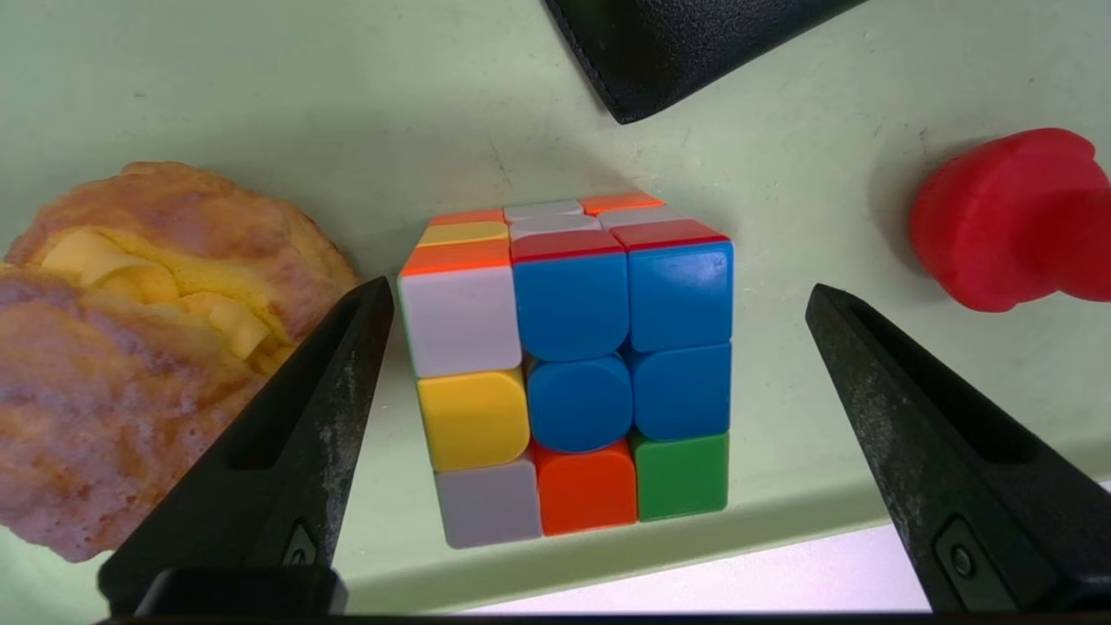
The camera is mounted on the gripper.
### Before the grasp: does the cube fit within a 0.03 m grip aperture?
Yes.

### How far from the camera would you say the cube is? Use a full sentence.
In this image, the depth of the cube is roughly 0.097 m.

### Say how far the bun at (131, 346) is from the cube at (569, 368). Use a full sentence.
The distance of the bun from the cube is about 0.071 m.

